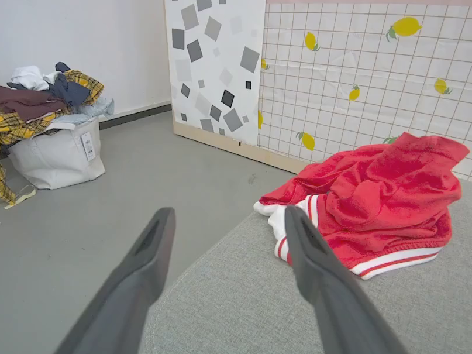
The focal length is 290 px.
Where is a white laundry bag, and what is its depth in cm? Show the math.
Position in the image: (50, 147)
Opposite edges: (19, 171), (100, 147)
Size in the image = √((100 − 19)² + (171 − 147)²) = 84 px
Real size ≈ 34.2 cm
Distance from the camera = focal length × real size ÷ size in the image = 290 × 34.2 ÷ 84 = 118.1 cm
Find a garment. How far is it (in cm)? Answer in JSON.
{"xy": [371, 200], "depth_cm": 28.3}
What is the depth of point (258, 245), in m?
0.340
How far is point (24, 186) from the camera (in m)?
1.235
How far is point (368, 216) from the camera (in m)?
0.278
